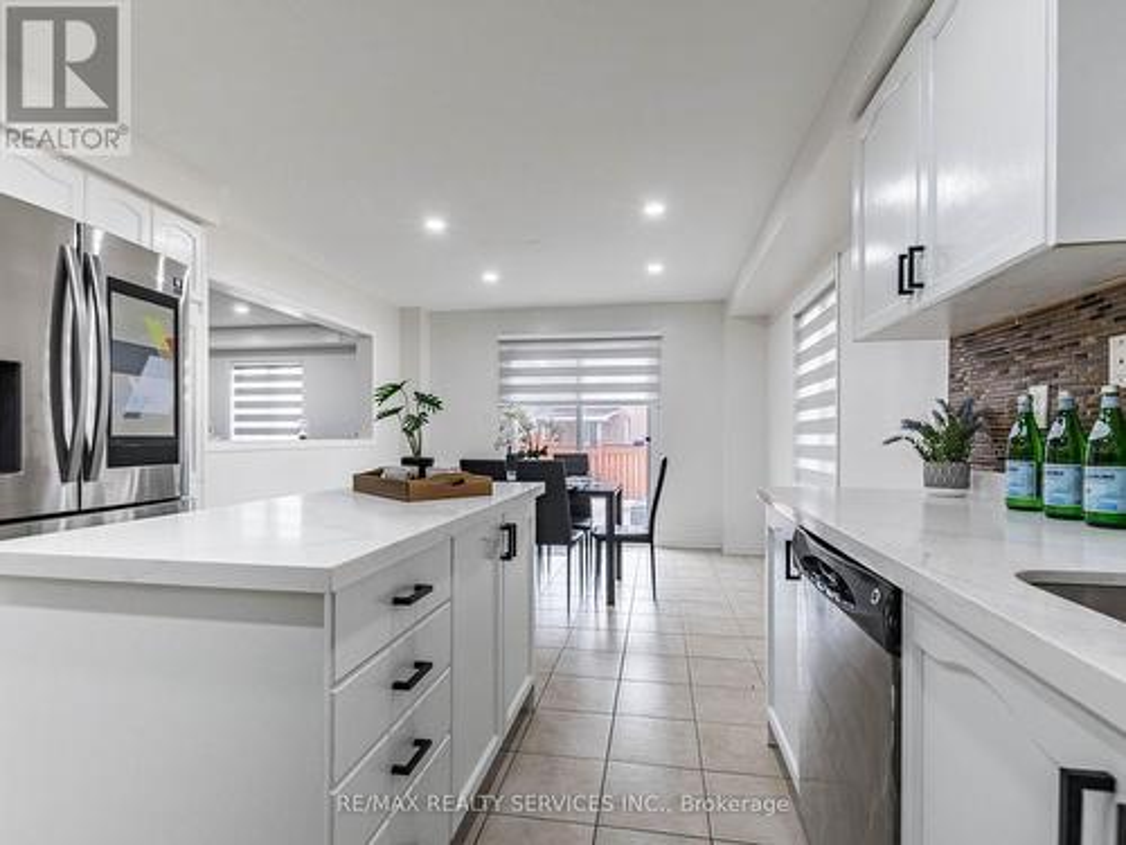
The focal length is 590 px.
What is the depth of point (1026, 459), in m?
1.560
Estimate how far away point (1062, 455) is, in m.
1.361
